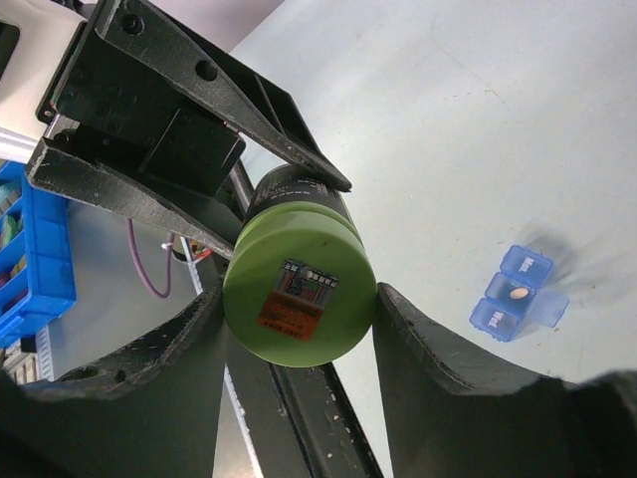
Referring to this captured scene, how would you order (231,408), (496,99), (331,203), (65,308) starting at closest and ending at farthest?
(231,408) → (331,203) → (496,99) → (65,308)

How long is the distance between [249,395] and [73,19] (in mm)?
174

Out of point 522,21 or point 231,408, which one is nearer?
point 231,408

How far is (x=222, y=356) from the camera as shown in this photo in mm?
83

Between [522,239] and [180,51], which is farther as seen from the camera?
[522,239]

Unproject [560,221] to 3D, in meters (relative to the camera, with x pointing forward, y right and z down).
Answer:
(0.412, 0.229, -0.016)

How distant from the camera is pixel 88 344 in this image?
690 millimetres

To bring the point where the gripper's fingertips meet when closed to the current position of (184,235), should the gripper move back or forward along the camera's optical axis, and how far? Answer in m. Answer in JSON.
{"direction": "forward", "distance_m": 0.057}

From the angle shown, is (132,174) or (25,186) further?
(25,186)

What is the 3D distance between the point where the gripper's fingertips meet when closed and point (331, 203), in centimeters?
3.6

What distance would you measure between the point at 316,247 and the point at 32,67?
148mm

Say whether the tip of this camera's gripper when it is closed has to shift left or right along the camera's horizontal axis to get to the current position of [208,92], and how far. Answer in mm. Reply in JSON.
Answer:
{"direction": "left", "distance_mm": 42}

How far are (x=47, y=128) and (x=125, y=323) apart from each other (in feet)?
1.761

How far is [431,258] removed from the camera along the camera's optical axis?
46.1cm

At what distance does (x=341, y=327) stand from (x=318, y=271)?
21 mm

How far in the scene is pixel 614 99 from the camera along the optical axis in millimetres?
418

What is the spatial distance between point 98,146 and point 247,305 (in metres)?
0.137

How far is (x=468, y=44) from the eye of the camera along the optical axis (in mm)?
509

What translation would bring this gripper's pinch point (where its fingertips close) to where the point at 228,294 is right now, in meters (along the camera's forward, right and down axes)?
(-0.018, -0.022, -0.001)

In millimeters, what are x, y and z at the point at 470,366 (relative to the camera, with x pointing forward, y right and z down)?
(78, 27, 23)

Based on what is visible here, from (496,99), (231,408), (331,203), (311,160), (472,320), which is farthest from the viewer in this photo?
(496,99)

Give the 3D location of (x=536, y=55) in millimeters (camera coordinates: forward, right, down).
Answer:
(467, 235, -198)

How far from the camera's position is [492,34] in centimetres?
49.8

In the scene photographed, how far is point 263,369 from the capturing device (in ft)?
1.677

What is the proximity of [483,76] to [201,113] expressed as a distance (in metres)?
0.385

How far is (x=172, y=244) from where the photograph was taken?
65.5 centimetres

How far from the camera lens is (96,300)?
0.712m
